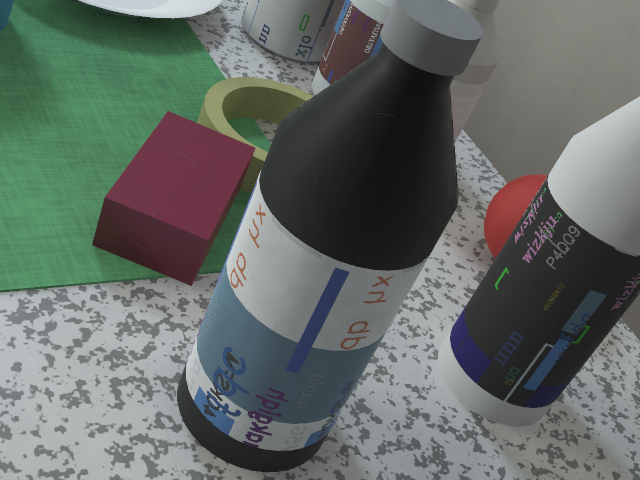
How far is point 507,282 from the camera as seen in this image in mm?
414

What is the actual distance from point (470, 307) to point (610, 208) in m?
0.098

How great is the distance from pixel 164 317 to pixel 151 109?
0.174 metres

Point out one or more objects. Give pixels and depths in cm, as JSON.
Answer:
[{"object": "block", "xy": [173, 198], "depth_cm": 43.6}]

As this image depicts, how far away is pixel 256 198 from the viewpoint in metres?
0.318

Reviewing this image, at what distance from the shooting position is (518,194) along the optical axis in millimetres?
523

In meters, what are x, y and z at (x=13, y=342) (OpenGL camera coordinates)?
(-0.129, -0.043, -0.376)

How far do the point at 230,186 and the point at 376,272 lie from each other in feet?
0.567

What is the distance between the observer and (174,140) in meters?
0.473

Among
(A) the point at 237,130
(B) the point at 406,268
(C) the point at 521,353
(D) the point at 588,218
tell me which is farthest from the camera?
(A) the point at 237,130

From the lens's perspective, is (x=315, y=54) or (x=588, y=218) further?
(x=315, y=54)

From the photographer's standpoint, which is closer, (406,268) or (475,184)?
(406,268)

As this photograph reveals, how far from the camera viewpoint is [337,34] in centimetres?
61.1

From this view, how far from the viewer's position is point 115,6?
2.032ft

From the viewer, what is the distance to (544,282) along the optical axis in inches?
15.63

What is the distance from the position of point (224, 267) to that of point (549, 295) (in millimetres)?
149

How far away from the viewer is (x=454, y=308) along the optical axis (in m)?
0.503

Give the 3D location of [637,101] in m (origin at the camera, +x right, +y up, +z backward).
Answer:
(0.132, 0.058, -0.372)
